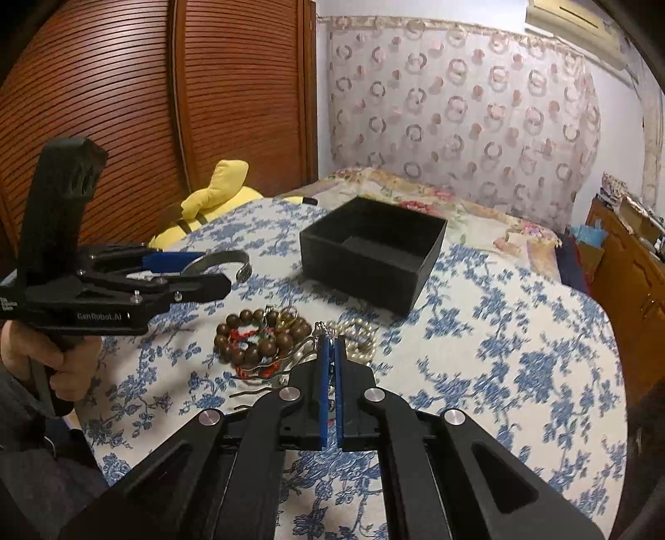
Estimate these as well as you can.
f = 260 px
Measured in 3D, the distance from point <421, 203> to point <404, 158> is 97cm.
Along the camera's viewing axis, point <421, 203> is 118cm out.
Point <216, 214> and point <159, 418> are 60cm apart.
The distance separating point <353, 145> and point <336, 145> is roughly 18cm.
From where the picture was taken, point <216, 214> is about 65cm away.
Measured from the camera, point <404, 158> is 190cm away.
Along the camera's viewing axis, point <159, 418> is 16cm out.
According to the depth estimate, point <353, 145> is 205cm from the camera.
